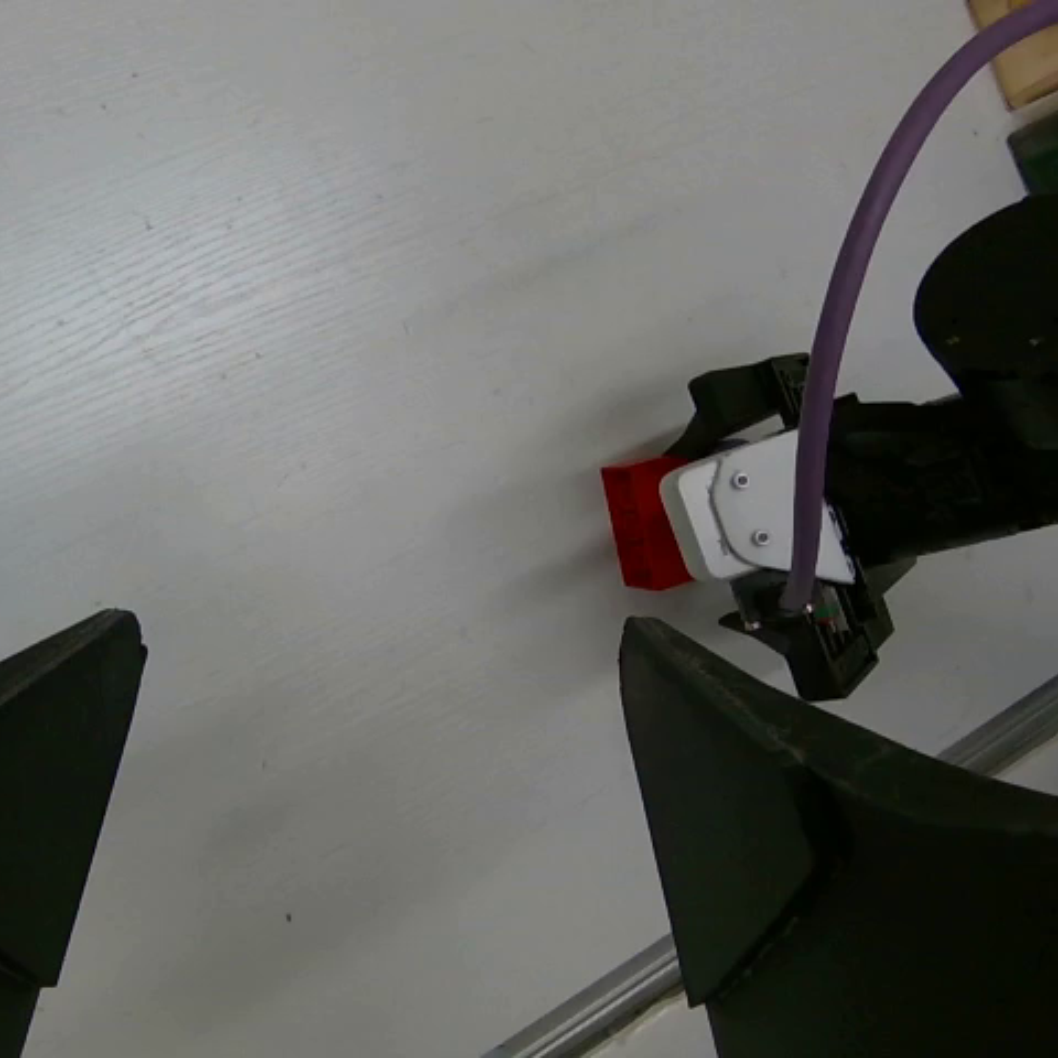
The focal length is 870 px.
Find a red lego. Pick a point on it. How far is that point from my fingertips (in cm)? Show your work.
Where the fingertips would meet: at (375, 634), depth ≈ 14.9 cm
Red lego: at (651, 560), depth ≈ 42.7 cm
Forward = object depth - fingertip depth = 42.7 - 14.9 = 27.8 cm
Right of the fingertips ≈ 12.6 cm
Down from the fingertips ≈ -0.5 cm
Straight-line distance = sqrt(forward^2 + right^2 + down^2) = sqrt(27.8^2 + 12.6^2 + (-0.5)^2) = 30.5 cm
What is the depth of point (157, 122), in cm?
38.7
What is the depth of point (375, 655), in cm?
42.2
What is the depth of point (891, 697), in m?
0.502
